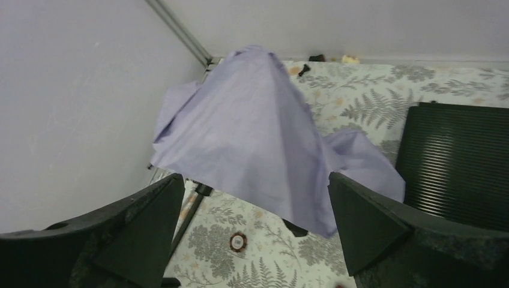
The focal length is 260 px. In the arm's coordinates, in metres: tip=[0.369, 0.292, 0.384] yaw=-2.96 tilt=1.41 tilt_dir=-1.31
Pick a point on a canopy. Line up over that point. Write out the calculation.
Canopy: at (252, 132)
Spot straight below the gripper: (313, 224)
Offset right in the picture ~ -0.030 m
Offset up in the picture ~ 0.071 m
Picture right, in the arm's axes = (cos(yaw), sin(yaw)) = (cos(-2.96), sin(-2.96)) = (-0.984, -0.181)
Picture up, in the arm's axes = (-sin(yaw), cos(yaw)) = (0.181, -0.984)
Move = offset right * picture right + offset up * picture up = -0.030 * (-0.984, -0.181) + 0.071 * (0.181, -0.984) = (0.042, -0.064) m
Goal = tip + move = (0.369, 0.292) + (0.042, -0.064) = (0.411, 0.228) m
Distance to move = sqrt(0.042**2 + (-0.064)**2) = 0.077 m
Already lined up (within 0.02 m)? 0.077 >= 0.02, so no
